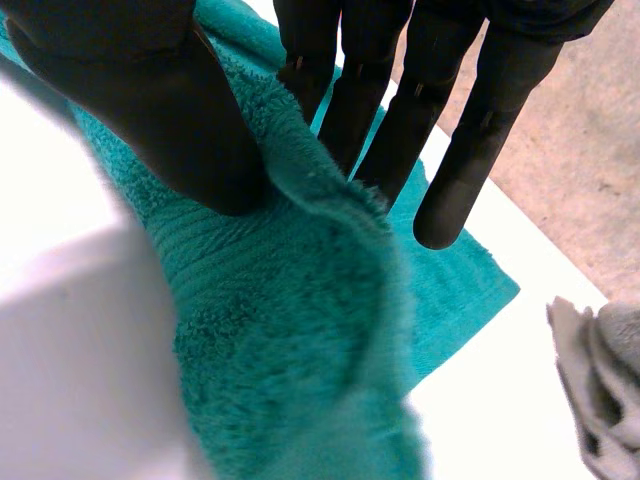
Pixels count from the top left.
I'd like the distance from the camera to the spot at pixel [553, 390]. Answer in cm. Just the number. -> 27.3
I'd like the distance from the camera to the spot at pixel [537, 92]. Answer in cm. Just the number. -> 58.3
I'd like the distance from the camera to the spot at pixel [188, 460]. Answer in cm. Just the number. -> 10.8
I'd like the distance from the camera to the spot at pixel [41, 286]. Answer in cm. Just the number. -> 11.4
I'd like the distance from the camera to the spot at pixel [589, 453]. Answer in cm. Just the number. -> 23.8
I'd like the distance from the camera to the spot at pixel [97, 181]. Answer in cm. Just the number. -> 14.8
